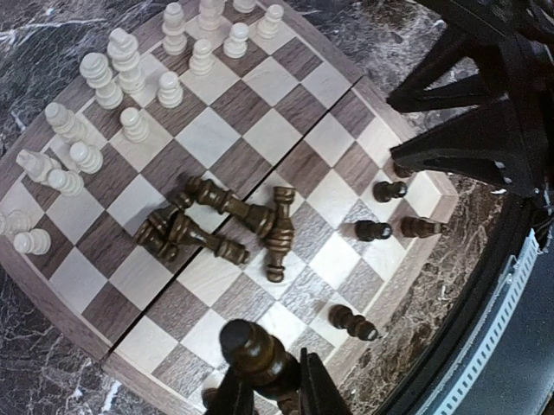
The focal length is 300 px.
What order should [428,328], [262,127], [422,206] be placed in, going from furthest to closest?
[428,328] → [422,206] → [262,127]

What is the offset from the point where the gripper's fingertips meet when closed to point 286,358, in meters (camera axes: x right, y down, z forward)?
(0.002, -0.013, -0.018)

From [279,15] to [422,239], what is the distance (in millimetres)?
203

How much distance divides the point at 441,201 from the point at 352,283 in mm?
112

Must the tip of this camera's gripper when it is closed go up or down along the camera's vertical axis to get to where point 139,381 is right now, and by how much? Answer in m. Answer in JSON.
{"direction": "down", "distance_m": 0.058}

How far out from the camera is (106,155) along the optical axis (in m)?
0.163

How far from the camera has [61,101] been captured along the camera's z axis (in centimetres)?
15.6

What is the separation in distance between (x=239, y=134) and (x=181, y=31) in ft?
0.255

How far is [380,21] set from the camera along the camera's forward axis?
26.2cm

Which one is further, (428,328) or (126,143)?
(428,328)

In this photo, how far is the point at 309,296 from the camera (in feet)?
0.629

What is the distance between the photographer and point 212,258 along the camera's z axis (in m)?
0.176

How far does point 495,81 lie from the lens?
11.2 centimetres

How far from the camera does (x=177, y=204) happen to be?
0.530ft

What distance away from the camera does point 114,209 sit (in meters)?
0.162

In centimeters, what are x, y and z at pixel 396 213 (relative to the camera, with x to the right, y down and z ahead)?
(9.8, 0.3, 21.5)

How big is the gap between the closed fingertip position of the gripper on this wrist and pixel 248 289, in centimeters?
9.0

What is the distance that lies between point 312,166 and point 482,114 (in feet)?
0.391

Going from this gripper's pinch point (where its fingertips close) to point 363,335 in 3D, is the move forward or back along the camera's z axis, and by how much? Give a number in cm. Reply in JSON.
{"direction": "forward", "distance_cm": 6.7}

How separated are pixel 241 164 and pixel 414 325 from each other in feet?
0.708

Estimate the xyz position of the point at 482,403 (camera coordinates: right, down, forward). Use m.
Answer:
(0.291, 0.266, 0.271)

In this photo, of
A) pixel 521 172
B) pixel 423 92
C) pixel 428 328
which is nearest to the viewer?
pixel 521 172

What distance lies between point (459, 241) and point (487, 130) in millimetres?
220

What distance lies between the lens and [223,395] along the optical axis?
0.211 ft

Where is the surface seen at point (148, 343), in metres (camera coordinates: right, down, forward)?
(-0.075, 0.084, 0.161)

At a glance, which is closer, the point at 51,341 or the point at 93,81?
the point at 93,81
